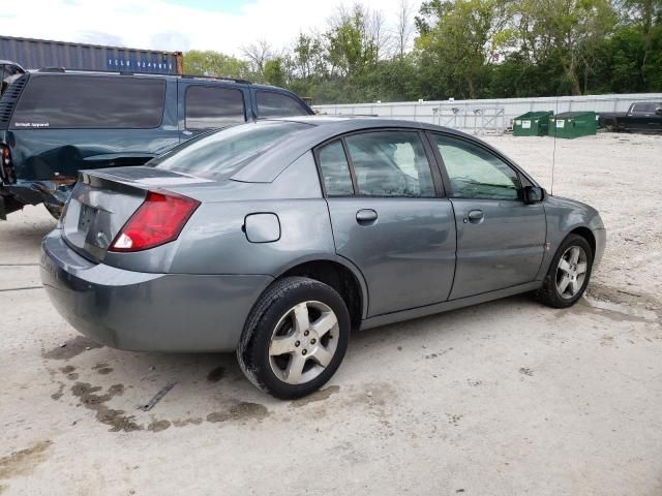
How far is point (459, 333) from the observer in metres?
4.13

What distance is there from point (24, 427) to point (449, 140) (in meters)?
3.11

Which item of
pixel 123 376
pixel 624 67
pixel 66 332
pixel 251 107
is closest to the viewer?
pixel 123 376

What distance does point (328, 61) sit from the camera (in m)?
67.5

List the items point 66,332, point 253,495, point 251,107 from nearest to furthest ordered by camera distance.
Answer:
1. point 253,495
2. point 66,332
3. point 251,107

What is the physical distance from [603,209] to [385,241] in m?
6.87

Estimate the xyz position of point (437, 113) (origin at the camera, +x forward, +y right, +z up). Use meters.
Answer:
(34.44, 6.51, 8.28)

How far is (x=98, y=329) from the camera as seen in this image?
2.73 meters

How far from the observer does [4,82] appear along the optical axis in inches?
241

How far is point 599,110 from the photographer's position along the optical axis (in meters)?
31.5

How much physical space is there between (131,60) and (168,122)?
9.81 metres

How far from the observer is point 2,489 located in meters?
2.33

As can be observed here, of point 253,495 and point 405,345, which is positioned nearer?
point 253,495

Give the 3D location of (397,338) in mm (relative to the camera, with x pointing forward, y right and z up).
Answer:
(4023, 478, -649)

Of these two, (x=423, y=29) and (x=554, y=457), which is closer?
(x=554, y=457)

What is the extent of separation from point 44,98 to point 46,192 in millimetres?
964

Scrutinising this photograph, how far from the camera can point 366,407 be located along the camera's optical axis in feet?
10.1

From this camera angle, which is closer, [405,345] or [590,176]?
[405,345]

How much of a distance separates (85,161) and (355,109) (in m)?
37.5

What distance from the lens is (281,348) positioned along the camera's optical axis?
2.99m

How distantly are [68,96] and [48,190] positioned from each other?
1.00m

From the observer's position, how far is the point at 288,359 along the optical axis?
10.3 ft

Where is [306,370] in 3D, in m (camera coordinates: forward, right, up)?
(3.18, -0.14, -0.69)
